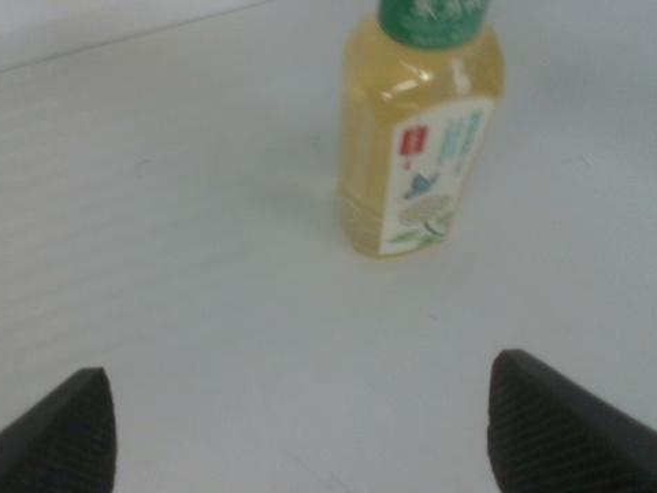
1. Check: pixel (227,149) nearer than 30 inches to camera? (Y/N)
Y
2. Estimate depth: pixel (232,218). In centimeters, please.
37.1 centimeters
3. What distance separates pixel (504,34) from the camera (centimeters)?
45.3 centimeters
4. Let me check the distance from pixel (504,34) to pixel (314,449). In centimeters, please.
32.0 centimeters
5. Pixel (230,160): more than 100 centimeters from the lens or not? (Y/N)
N
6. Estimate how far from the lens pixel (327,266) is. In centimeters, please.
35.5 centimeters
